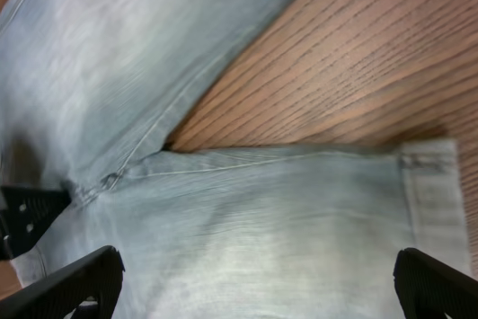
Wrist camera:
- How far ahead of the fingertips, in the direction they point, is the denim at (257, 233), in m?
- Looks like 0.147 meters.
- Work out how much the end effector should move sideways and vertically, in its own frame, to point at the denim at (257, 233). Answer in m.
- It's 0.002 meters left and 0.108 meters down in the gripper's frame.
